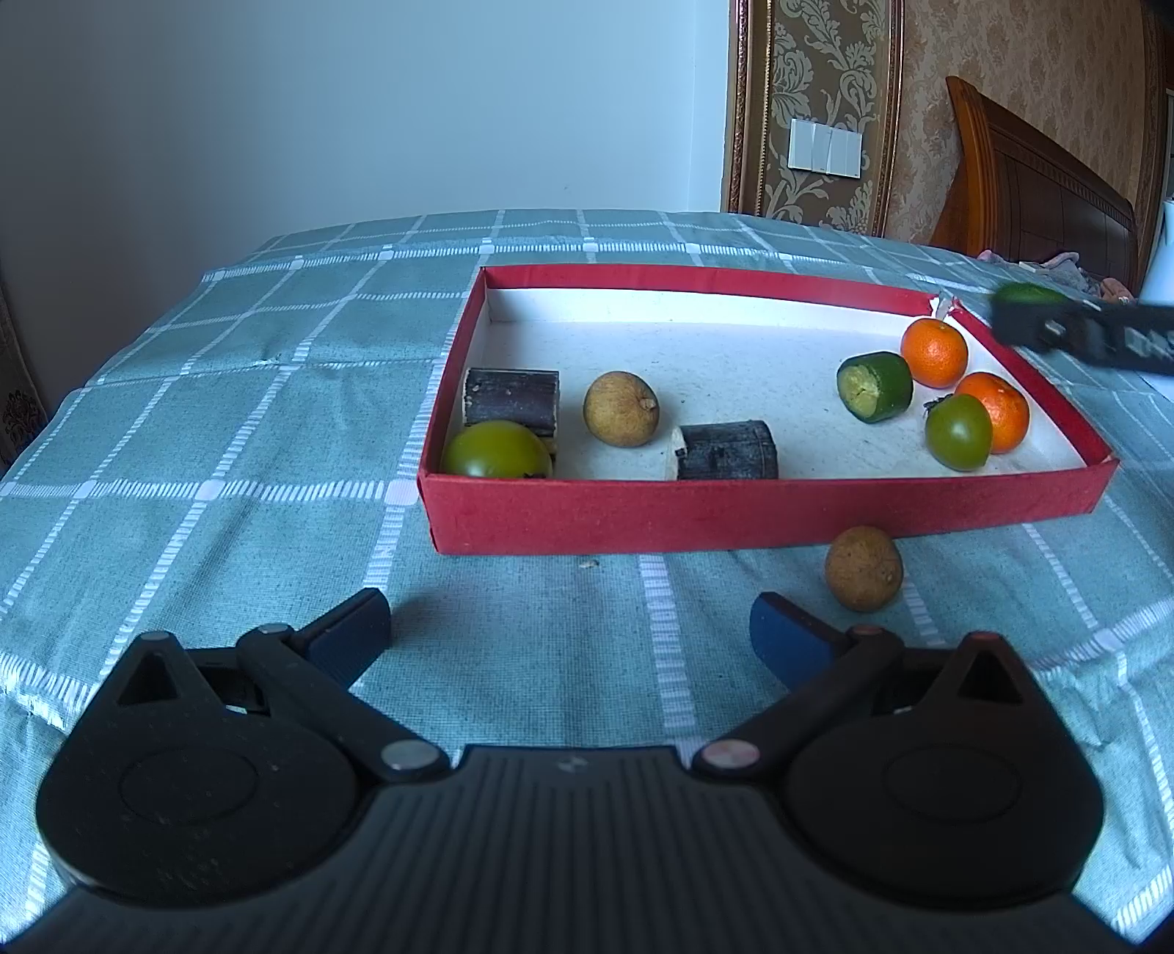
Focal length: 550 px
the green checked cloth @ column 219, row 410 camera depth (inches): 10
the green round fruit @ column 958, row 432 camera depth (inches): 8
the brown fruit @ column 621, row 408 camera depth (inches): 8
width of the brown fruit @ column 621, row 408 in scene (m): 0.03
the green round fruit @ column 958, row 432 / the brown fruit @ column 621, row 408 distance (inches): 6
